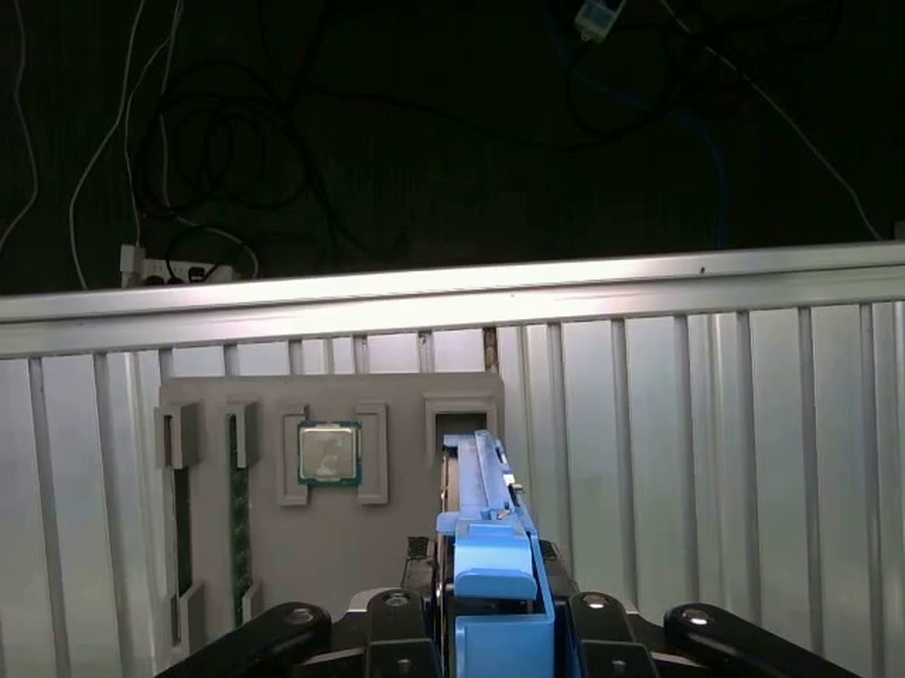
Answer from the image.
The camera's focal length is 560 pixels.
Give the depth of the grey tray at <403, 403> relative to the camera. About 33.7 cm.
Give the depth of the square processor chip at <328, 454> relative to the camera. About 32.5 cm.
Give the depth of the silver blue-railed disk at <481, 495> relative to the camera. About 17.0 cm.
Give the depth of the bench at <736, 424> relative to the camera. About 35.1 cm.
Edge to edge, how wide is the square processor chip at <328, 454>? About 3.6 cm.
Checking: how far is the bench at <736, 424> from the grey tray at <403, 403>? About 21.0 cm.
